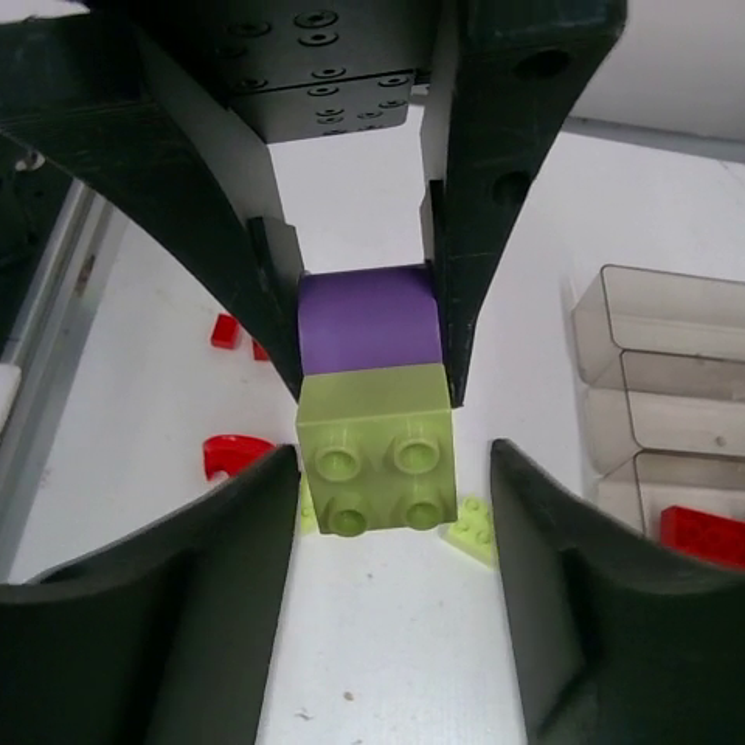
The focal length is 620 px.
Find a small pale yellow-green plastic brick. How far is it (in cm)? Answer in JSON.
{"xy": [472, 534], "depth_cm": 40.2}
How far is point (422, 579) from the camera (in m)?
0.400
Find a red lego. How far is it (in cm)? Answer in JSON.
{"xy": [708, 536], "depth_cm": 42.6}
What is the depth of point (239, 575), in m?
0.093
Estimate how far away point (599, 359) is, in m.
0.468
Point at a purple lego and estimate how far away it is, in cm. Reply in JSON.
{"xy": [367, 318], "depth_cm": 14.4}
